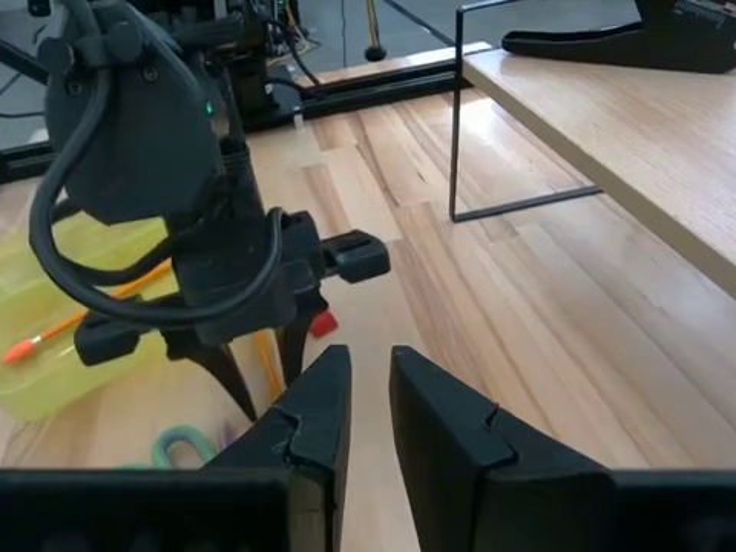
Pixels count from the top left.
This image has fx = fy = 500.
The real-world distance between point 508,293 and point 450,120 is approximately 31.9 cm.
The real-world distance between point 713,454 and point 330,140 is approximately 48.7 cm.
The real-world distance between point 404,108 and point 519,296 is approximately 38.1 cm.
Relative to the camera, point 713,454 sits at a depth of 28.0 cm.
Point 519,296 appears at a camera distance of 38.4 cm.
